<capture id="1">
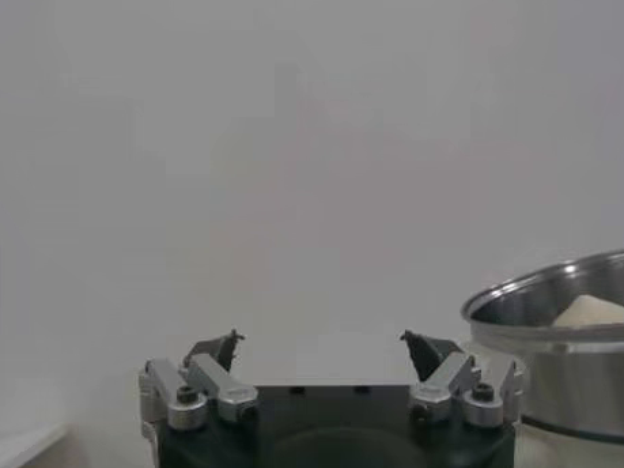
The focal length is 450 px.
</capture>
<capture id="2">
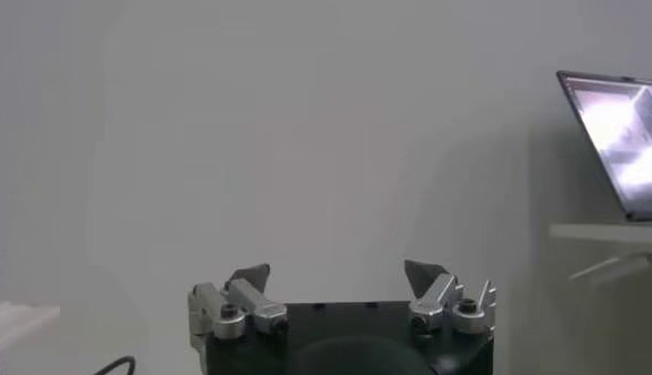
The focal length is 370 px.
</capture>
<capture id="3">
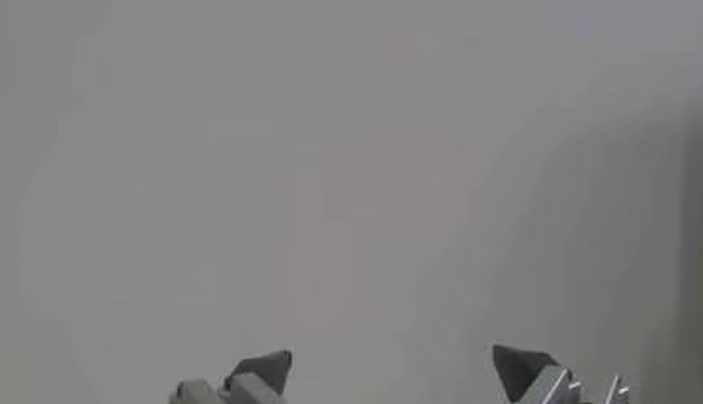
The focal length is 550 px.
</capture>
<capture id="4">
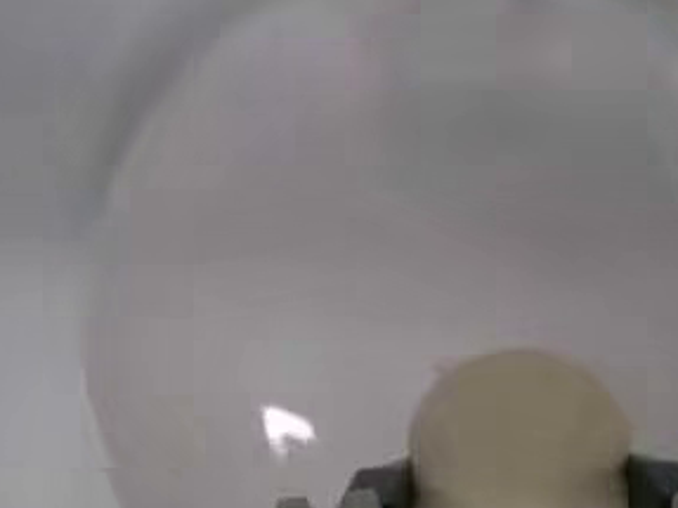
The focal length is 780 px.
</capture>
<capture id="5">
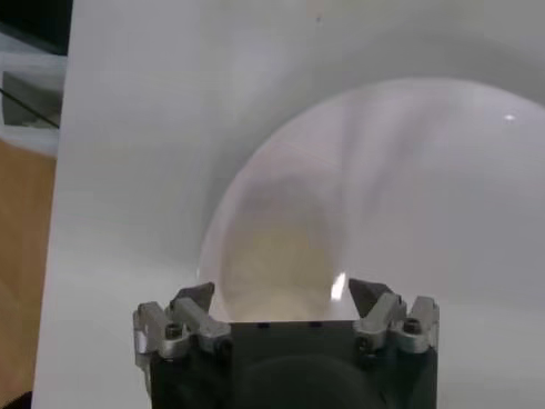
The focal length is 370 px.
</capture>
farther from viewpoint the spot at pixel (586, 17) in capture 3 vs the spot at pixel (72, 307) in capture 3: The spot at pixel (586, 17) in capture 3.
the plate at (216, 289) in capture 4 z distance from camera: 34.9 centimeters.
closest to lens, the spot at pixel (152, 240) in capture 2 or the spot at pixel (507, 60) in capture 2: The spot at pixel (152, 240) in capture 2.
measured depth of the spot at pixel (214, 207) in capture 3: 50.5 centimeters.
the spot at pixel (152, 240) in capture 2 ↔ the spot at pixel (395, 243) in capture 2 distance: 34.6 centimeters.
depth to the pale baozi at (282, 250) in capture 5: 27.1 centimeters.
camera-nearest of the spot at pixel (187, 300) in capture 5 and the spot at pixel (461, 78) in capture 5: The spot at pixel (187, 300) in capture 5.
